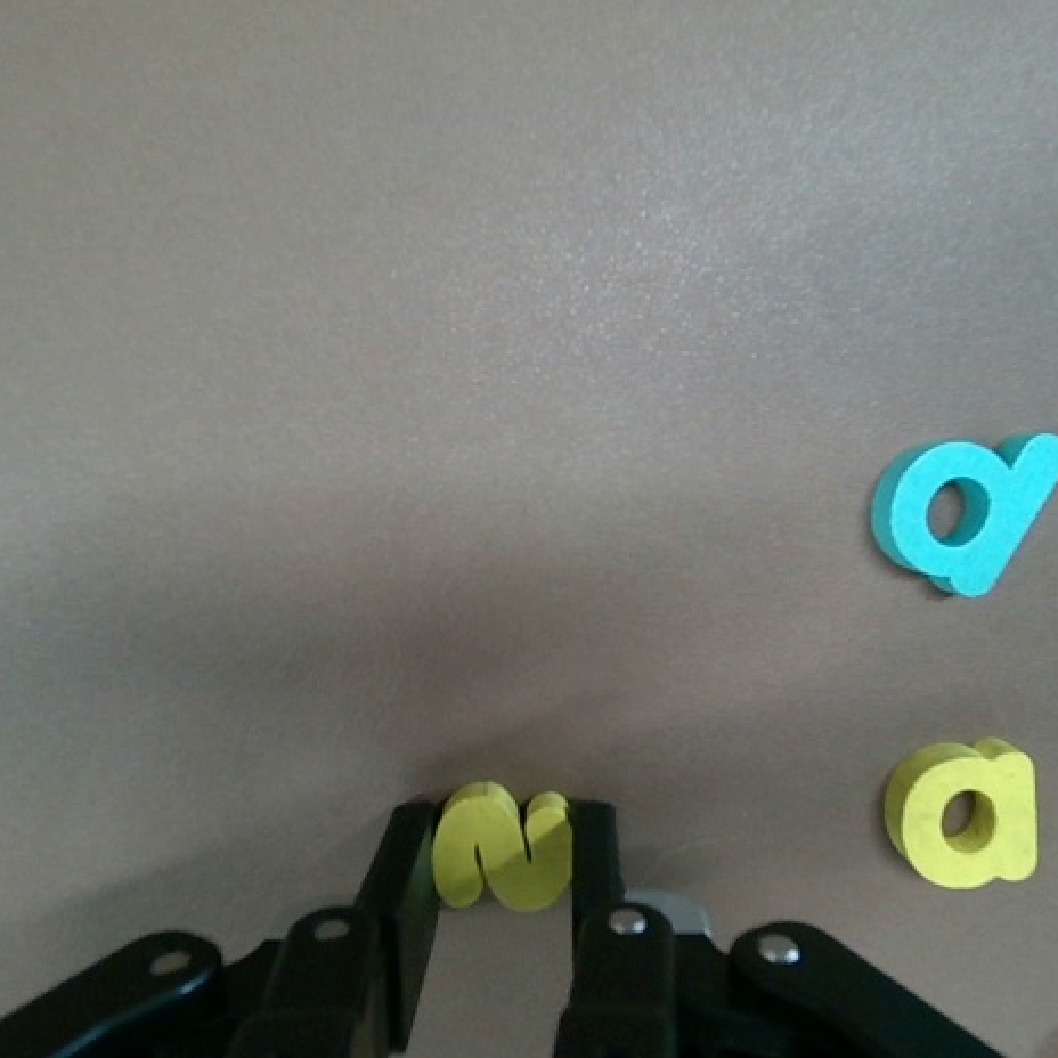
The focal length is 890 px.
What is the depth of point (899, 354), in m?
0.155
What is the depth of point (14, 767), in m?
0.151
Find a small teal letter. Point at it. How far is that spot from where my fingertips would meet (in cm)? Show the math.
Where the fingertips would meet: at (503, 854), depth ~ 16.4 cm
Small teal letter: at (1004, 486), depth ~ 15.1 cm
Forward = object depth - fingertip depth = 15.1 - 16.4 = -1.3 cm
Right of the fingertips ~ 8.7 cm
Down from the fingertips ~ -6.8 cm
Total distance = sqrt(forward**2 + right**2 + down**2) = sqrt((-1.3)**2 + 8.7**2 + (-6.8)**2) = 11.1 cm
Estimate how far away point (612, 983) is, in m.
0.101
